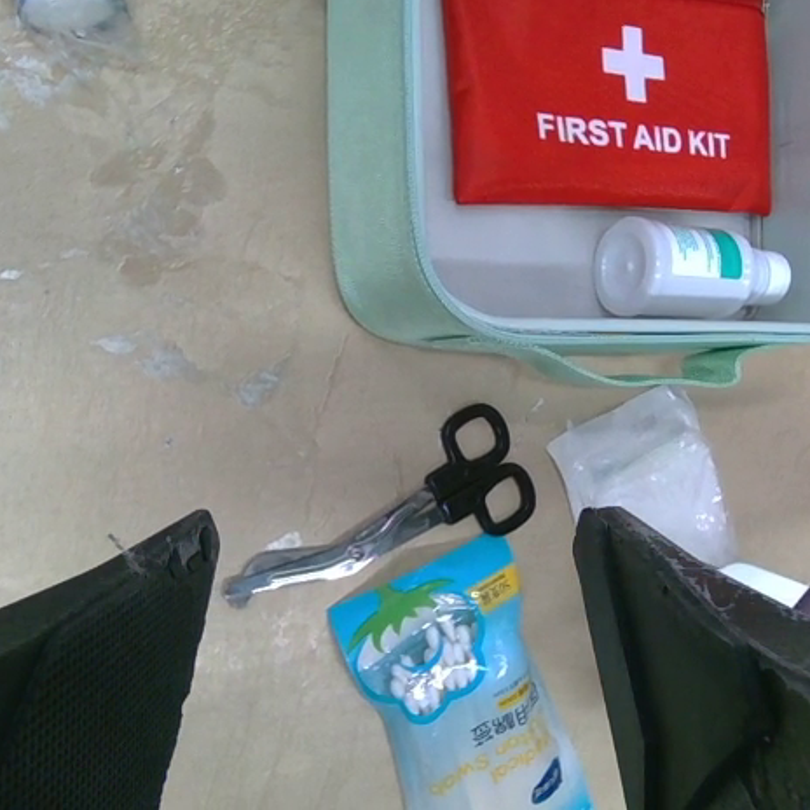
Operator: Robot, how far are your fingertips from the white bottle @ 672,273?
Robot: 230 mm
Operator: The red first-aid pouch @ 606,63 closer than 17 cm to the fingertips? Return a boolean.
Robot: false
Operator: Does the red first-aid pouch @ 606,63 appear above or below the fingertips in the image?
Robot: above
